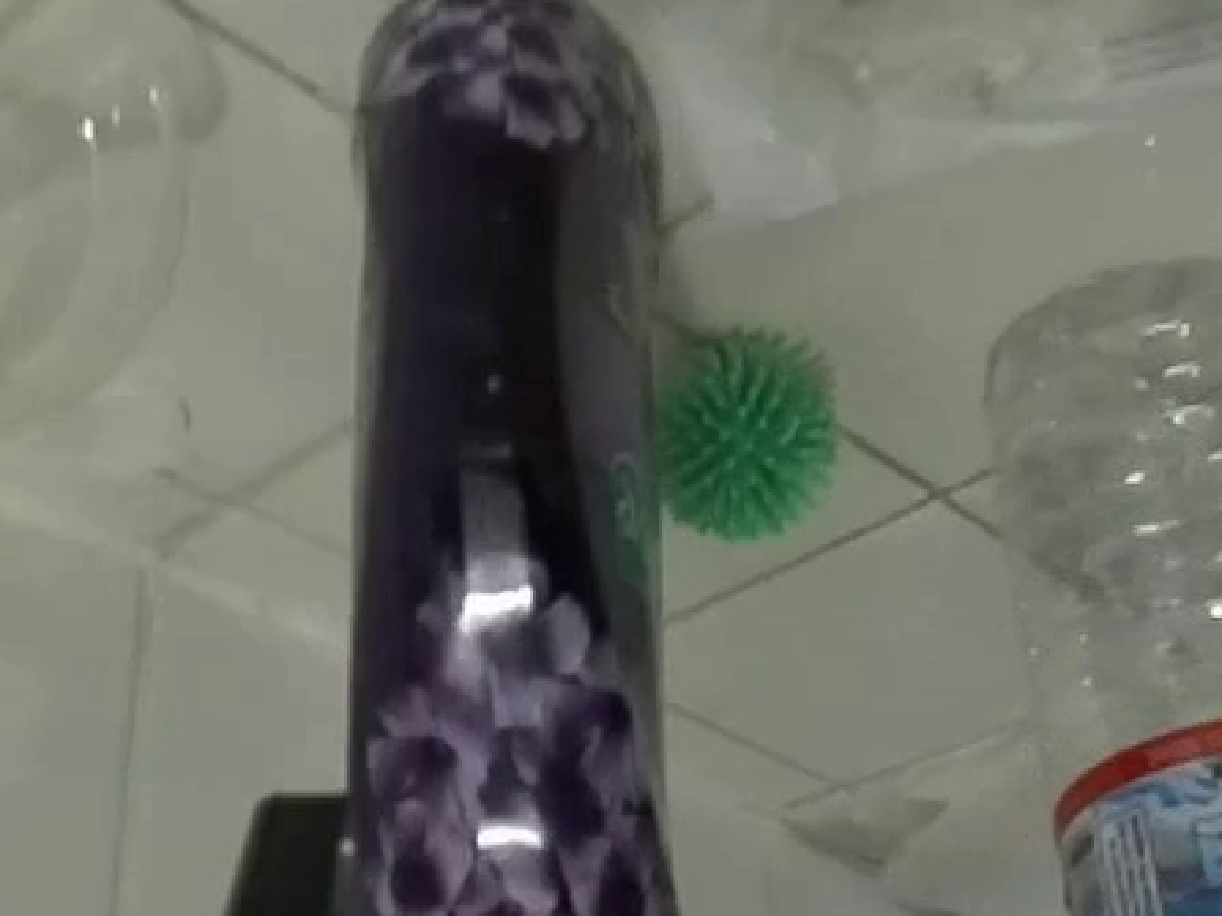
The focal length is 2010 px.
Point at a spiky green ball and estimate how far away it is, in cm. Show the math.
Position in the image: (747, 436)
Edge pixels: (729, 332), (760, 537)
Size in pixels = √((760 - 729)² + (537 - 332)²) = 207 px
True size ≈ 3.9 cm
Distance from the camera = focal length · true size / size in pixels = 2010 · 3.9 / 207 = 37.9 cm
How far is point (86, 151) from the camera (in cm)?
33.1
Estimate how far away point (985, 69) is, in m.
0.290
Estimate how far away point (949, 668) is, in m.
0.497
